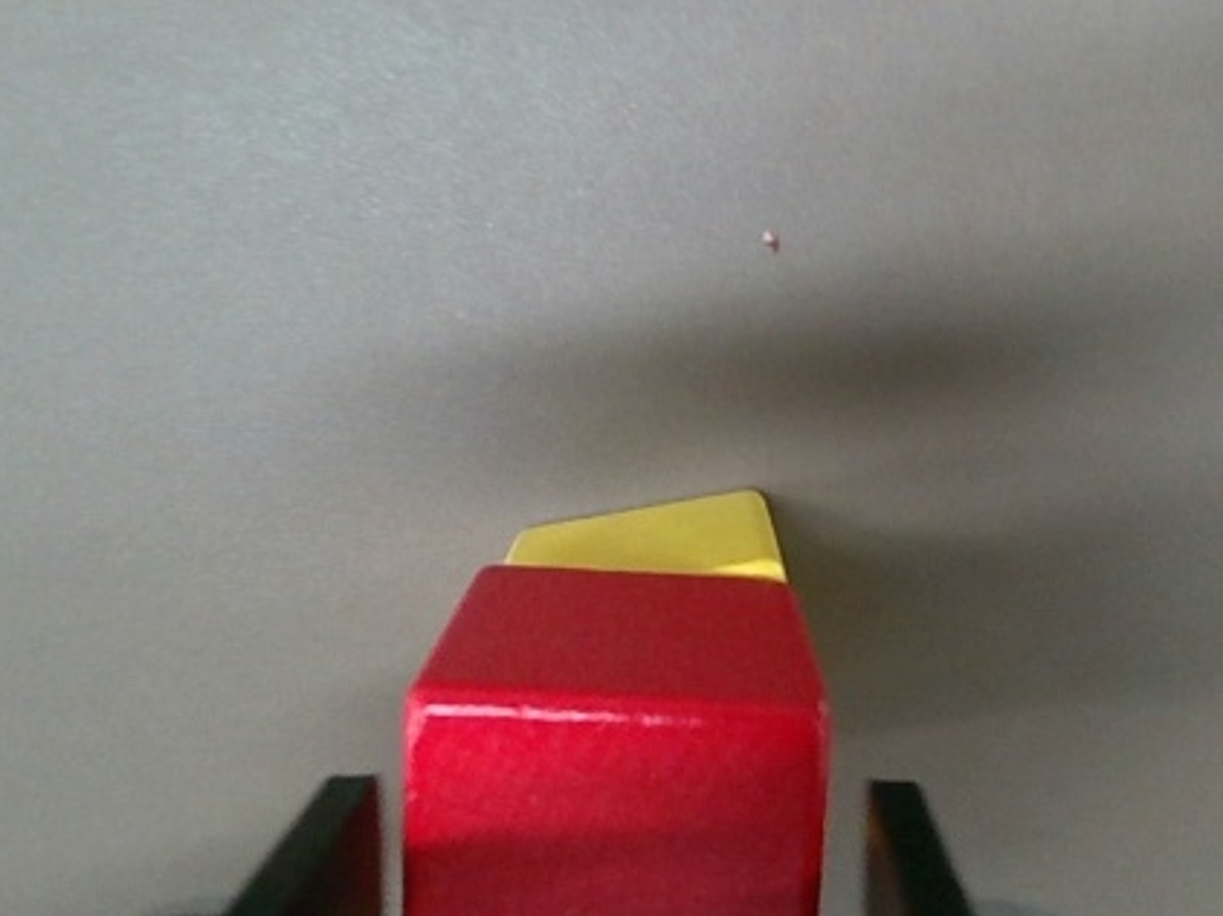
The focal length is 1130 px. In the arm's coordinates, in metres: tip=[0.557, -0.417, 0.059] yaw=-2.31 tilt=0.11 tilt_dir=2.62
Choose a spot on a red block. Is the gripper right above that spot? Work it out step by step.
Red block: pixel (612, 856)
Where the gripper would land: (622, 828)
Error right in the picture ≈ 0.001 m
Error up in the picture ≈ 0.016 m (as if seen from straight overhead; perspective puts the point's pixel below the landing spot)
Picture right, in the arm's axes = (cos(yaw), sin(yaw)) = (cos(-2.31), sin(-2.31)) = (-0.674, -0.739)
Picture up, in the arm's axes = (-sin(yaw), cos(yaw)) = (0.739, -0.674)
Move = error right × picture right + error up × picture up = 0.001 × (-0.674, -0.739) + 0.016 × (0.739, -0.674) = (0.011, -0.012) m
New position = tip + move = (0.557, -0.417) + (0.011, -0.012) = (0.568, -0.429) m
Distance to move = √(0.011² + (-0.012)²) = 0.016 m
Lined up (within 0.02 m)? 0.016 < 0.02, so yes
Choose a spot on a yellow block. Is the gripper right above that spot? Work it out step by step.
Yellow block: pixel (650, 537)
Where the gripper would land: (622, 828)
Error right in the picture ≈ 0.005 m
Error up in the picture ≈ 0.027 m
Picture right, in the arm's axes = (cos(yaw), sin(yaw)) = (cos(-2.31), sin(-2.31)) = (-0.674, -0.739)
Picture up, in the arm's axes = (-sin(yaw), cos(yaw)) = (0.739, -0.674)
Move = error right × picture right + error up × picture up = 0.005 × (-0.674, -0.739) + 0.027 × (0.739, -0.674) = (0.017, -0.022) m
New position = tip + move = (0.557, -0.417) + (0.017, -0.022) = (0.574, -0.439) m
Distance to move = √(0.017² + (-0.022)²) = 0.028 m
Lined up (within 0.02 m)? 0.028 ≥ 0.02, so no
